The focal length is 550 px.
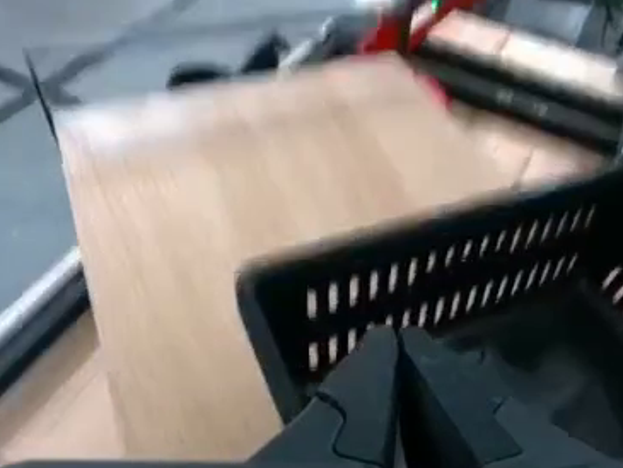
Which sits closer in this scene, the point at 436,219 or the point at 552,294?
the point at 436,219

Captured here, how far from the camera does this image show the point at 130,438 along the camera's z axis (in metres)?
0.175

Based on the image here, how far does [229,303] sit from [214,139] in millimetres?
100

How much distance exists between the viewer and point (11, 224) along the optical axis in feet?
5.054

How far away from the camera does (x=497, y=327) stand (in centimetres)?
20.2

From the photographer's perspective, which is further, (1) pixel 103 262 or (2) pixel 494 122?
(2) pixel 494 122

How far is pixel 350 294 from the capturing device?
0.164m

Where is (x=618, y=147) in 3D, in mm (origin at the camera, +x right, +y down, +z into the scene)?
(290, -82, 503)

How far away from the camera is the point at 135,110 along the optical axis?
292mm

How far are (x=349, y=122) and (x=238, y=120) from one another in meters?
0.057

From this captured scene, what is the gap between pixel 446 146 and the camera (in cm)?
28.3

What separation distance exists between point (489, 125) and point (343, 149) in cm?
31.4

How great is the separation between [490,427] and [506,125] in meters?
0.526

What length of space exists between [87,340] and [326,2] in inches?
94.56

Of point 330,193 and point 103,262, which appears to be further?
point 330,193

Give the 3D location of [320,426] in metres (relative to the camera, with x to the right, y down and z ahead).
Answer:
(0.001, 0.022, 0.064)

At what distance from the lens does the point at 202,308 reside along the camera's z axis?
21.1 cm

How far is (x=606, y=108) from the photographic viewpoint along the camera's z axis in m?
0.548

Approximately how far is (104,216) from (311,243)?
0.088 metres

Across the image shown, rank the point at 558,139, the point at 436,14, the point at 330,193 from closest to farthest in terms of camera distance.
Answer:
the point at 330,193 → the point at 436,14 → the point at 558,139

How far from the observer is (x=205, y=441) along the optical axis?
17.5 cm

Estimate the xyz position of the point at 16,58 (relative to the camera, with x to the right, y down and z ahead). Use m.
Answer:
(-1.053, -0.624, 2.078)

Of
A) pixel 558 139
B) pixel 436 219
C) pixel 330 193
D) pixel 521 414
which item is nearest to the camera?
pixel 521 414
